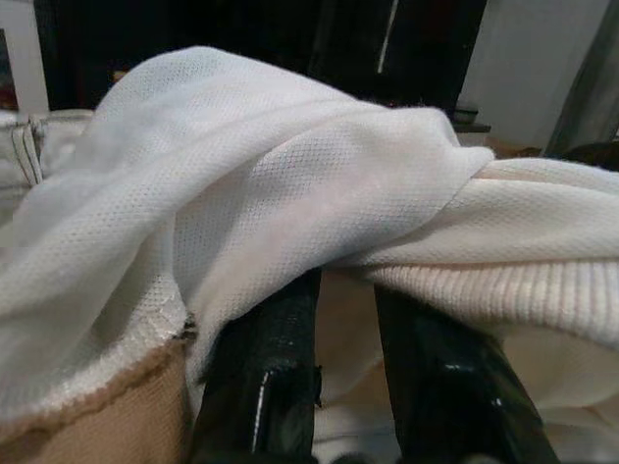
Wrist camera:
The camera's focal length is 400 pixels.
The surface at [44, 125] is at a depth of 7 inches.
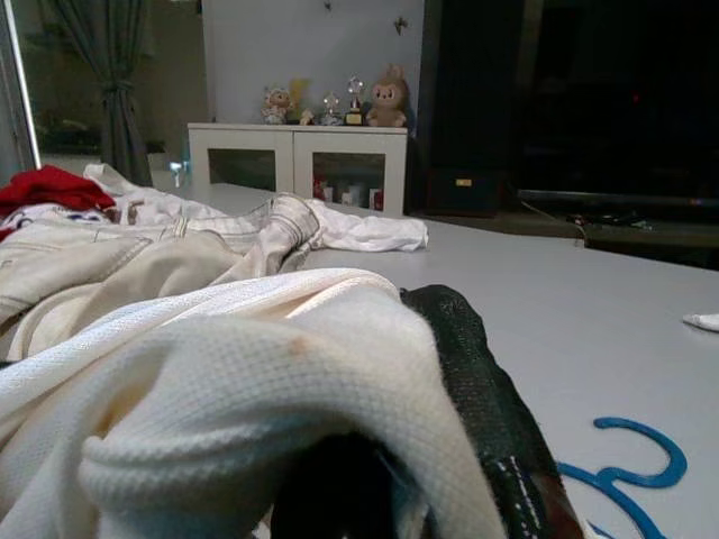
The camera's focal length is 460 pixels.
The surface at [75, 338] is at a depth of 4 inches.
